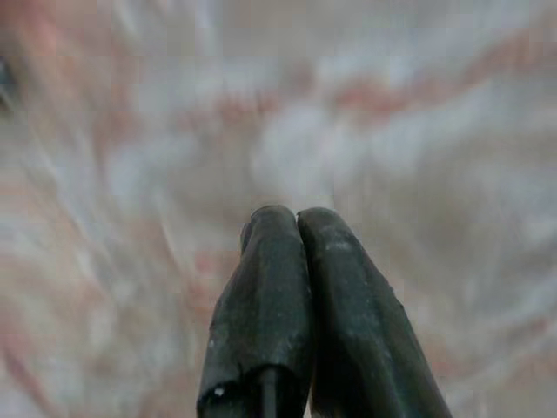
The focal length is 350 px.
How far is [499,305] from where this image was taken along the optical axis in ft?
0.778

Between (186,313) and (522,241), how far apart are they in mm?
222

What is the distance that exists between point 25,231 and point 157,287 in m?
0.086

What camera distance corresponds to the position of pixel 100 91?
0.165m

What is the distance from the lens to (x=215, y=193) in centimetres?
19.2

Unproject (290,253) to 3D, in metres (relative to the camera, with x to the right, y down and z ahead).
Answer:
(0.002, 0.010, 0.067)

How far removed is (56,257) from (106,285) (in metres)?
0.036

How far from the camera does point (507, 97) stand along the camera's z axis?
0.536 feet

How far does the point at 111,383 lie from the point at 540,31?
0.367 metres

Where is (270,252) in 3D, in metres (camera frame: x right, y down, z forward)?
(-0.002, 0.010, 0.066)

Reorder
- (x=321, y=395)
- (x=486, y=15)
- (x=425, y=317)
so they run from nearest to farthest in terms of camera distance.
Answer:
(x=321, y=395) → (x=486, y=15) → (x=425, y=317)

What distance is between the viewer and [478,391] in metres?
0.288

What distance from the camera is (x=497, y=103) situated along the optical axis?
0.542 feet

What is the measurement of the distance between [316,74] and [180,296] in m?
0.168

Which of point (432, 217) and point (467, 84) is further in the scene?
point (432, 217)

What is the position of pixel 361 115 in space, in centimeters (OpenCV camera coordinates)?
(4.0, -4.2, 16.8)

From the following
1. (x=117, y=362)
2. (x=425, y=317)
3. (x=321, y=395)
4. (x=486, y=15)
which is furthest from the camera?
(x=117, y=362)

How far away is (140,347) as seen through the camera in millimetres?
265

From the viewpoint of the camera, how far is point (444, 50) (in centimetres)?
15.2

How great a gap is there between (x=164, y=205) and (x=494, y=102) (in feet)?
0.584

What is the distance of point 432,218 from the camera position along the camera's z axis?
202 millimetres

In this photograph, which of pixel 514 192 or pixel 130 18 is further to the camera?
pixel 514 192

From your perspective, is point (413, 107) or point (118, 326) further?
point (118, 326)
